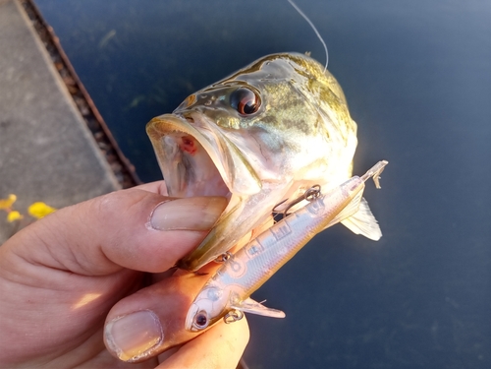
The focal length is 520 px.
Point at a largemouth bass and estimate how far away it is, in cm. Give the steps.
Location: (258, 146)
Edge pixels: (168, 185), (347, 106)
Apparent span = sqrt((347 - 168)^2 + (185 - 106)^2) = 196 px
Physical span ≈ 7.0 cm
Distance = focal length * physical span / apparent span = 520 * 7.0 / 196 = 18.6 cm
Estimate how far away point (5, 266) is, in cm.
20.6
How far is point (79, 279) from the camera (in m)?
0.212
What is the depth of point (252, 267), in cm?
17.8
